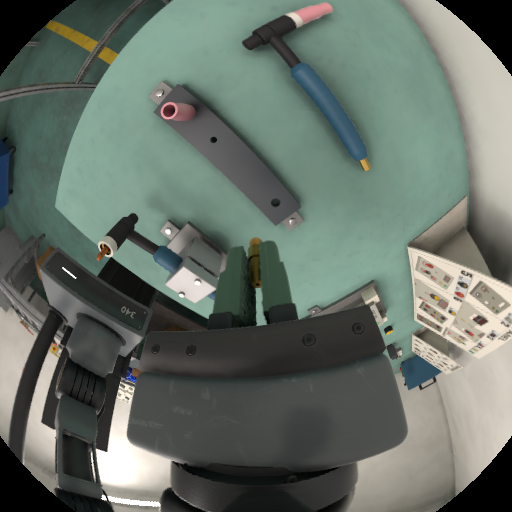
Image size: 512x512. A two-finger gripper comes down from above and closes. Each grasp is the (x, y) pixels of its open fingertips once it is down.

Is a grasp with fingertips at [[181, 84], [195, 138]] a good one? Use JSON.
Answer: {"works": true}

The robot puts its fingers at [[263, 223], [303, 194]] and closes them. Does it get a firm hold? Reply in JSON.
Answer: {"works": false, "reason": "off_balance"}

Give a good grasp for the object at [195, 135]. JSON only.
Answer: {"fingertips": [[218, 180], [259, 142]]}

